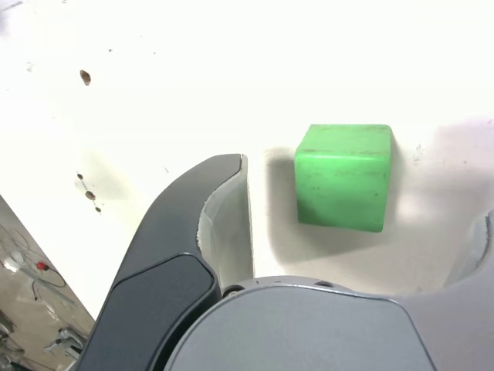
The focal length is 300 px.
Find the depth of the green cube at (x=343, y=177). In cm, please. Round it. 13
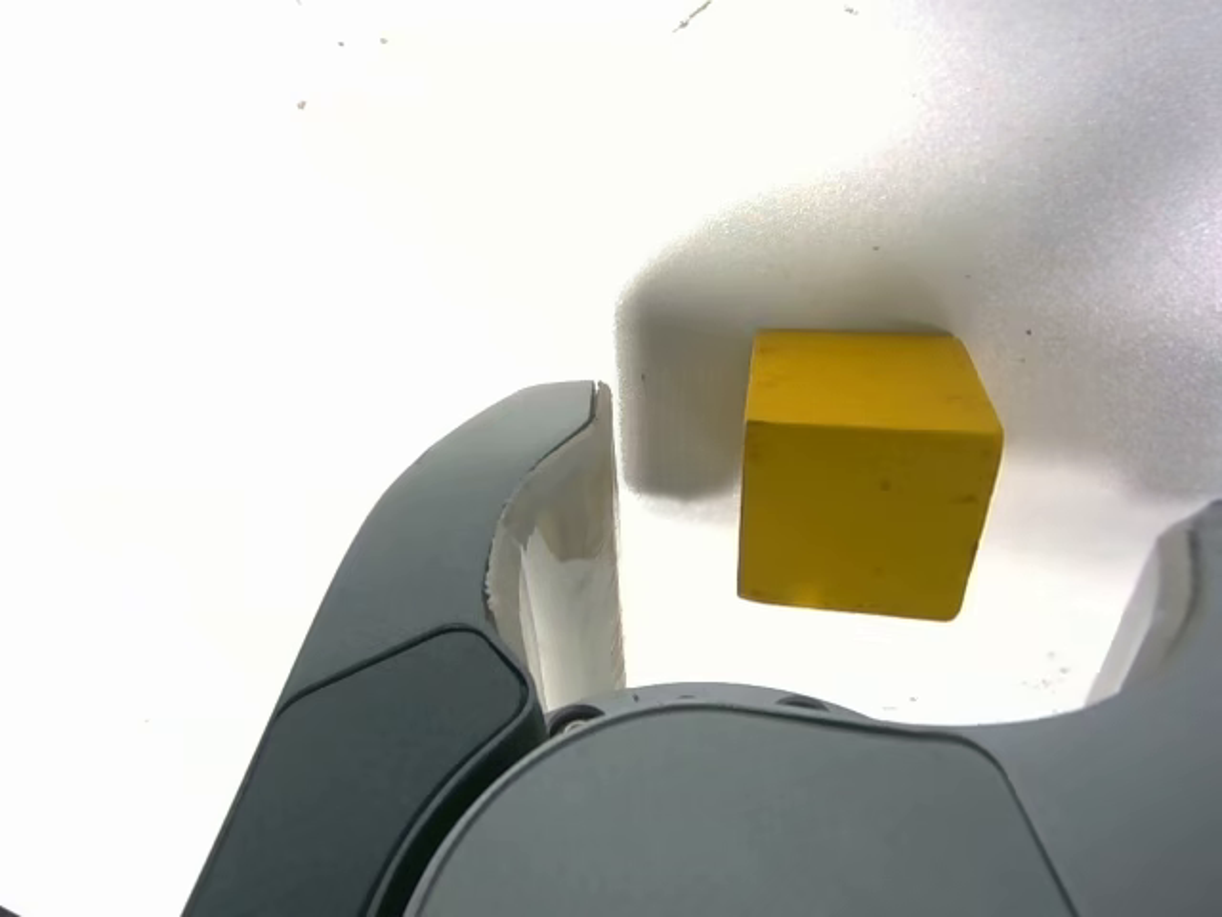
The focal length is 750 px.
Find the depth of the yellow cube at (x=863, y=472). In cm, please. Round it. 11
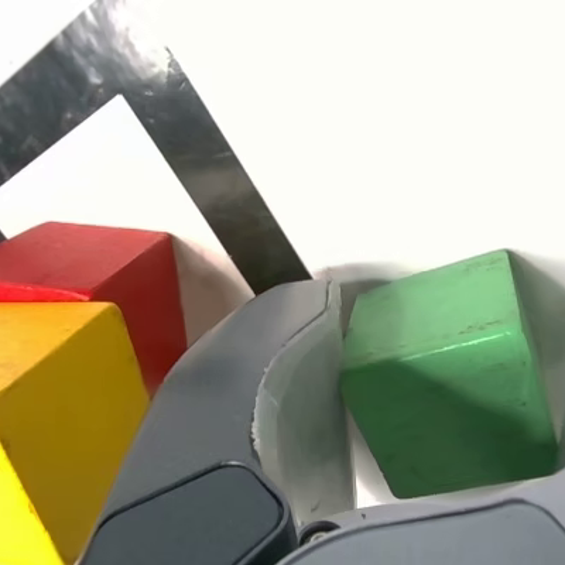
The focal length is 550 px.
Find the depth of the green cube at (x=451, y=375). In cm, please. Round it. 11
